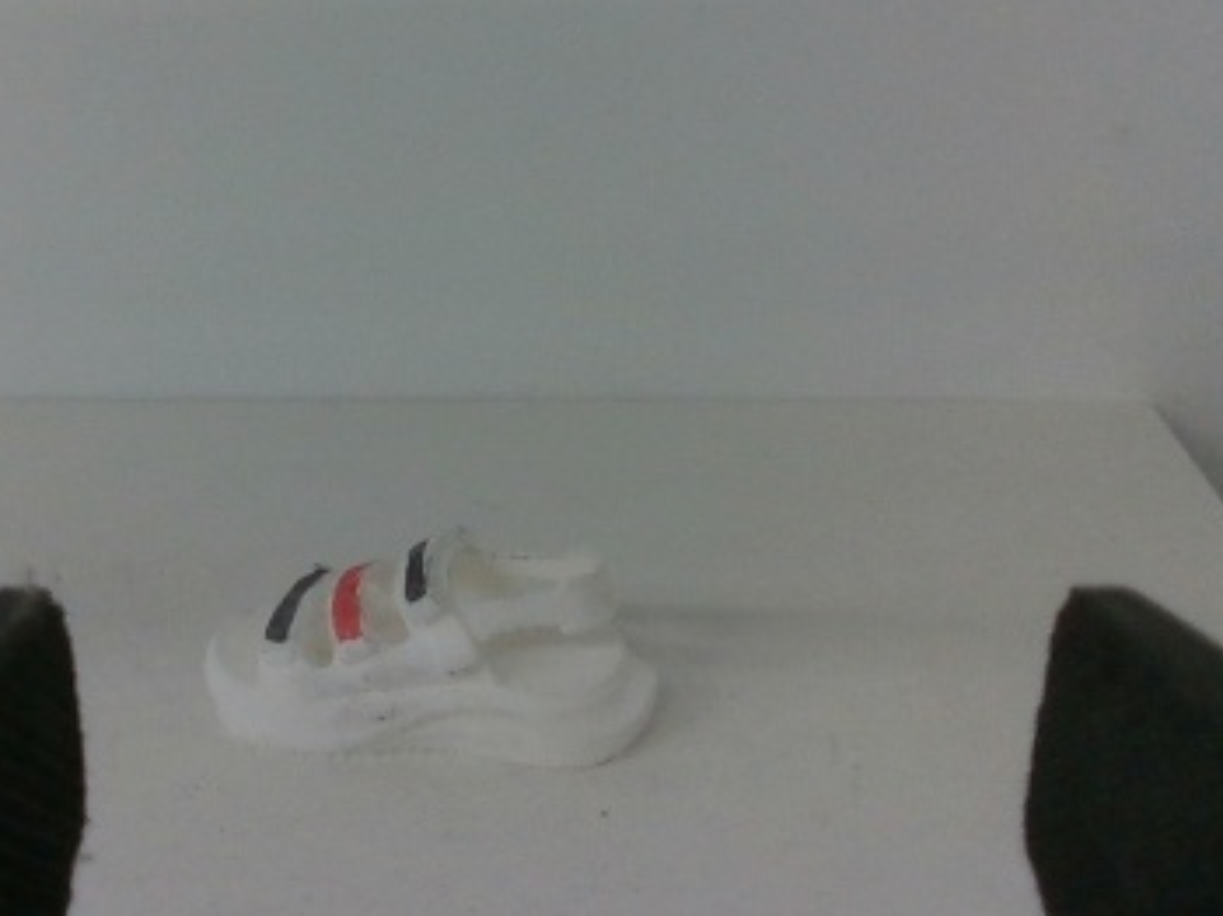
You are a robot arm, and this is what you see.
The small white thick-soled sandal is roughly 5.9 cm across.
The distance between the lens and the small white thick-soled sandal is 43.1 cm.
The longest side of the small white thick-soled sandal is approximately 12.3 cm.
